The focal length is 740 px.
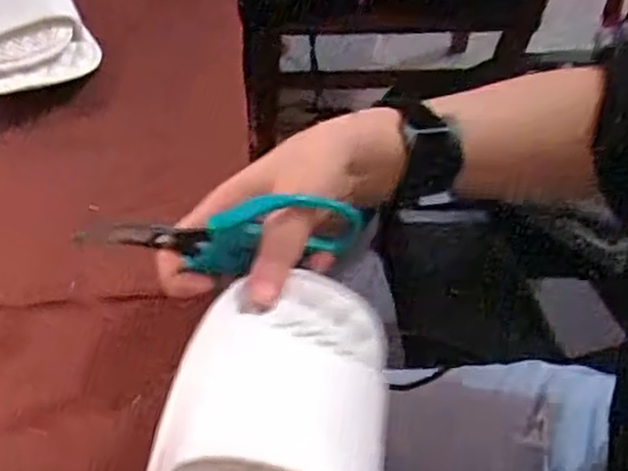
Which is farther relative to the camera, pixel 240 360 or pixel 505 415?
pixel 505 415

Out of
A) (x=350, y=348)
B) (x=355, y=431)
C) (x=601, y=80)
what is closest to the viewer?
(x=355, y=431)

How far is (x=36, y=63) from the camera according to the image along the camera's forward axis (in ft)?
1.669

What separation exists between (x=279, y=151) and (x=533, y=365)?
346 millimetres

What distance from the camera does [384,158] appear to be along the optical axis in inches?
17.05

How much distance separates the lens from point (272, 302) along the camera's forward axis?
1.197ft

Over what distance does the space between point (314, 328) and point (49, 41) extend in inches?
11.80

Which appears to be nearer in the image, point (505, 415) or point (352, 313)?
point (352, 313)

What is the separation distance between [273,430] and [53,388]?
0.523ft

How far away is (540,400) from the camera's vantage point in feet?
1.969

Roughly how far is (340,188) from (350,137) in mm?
29

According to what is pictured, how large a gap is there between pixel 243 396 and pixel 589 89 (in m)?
0.294

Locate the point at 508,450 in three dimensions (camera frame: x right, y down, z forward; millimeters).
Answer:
(143, 159, 568)

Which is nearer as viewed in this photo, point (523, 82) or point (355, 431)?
point (355, 431)

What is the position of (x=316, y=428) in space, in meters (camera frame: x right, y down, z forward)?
(0.001, 0.083, 0.322)

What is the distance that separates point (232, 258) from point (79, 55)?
23.5cm

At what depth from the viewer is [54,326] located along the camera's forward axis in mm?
417

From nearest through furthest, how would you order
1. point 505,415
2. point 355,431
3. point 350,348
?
point 355,431, point 350,348, point 505,415

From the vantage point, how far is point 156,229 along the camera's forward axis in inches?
14.01

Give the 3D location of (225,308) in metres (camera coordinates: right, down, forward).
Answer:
(-0.043, 0.035, 0.358)

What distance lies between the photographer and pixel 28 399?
0.402 meters

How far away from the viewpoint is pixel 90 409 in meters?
0.402

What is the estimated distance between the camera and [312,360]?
0.354 metres
